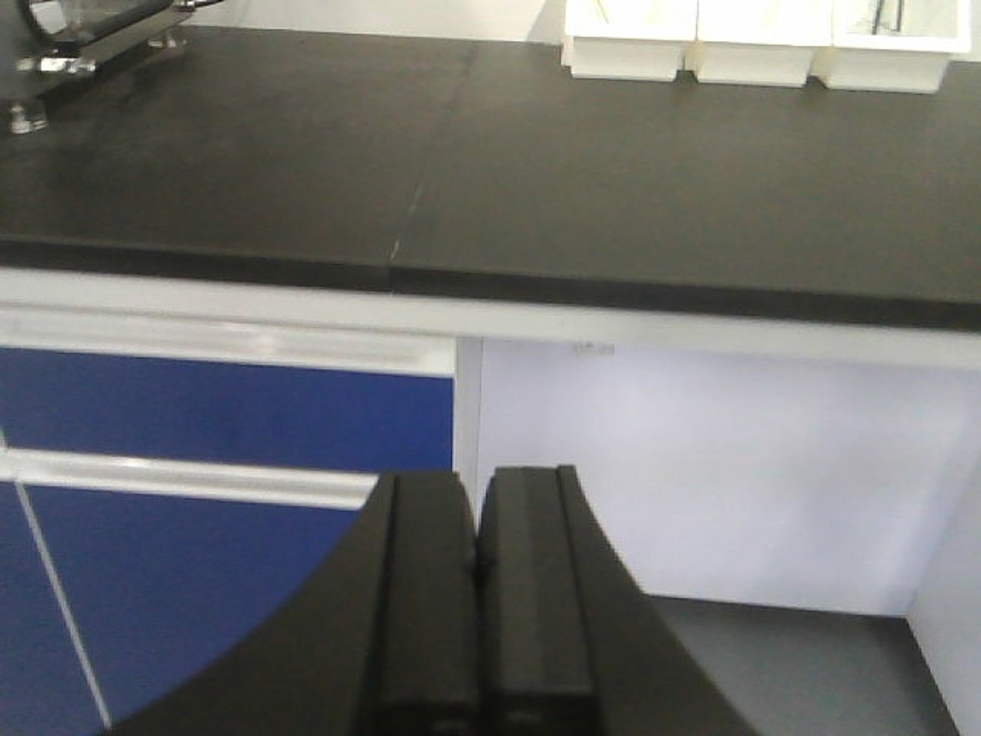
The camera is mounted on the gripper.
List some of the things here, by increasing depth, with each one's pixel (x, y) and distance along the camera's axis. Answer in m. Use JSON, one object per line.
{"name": "blue drawer cabinet", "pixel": [54, 400], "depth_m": 0.638}
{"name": "blue drawer cabinet", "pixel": [157, 589], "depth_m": 0.745}
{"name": "white plastic bin", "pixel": [885, 45], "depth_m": 0.888}
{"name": "white plastic bin", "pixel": [742, 42], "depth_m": 0.902}
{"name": "white plastic bin", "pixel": [604, 39], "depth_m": 0.916}

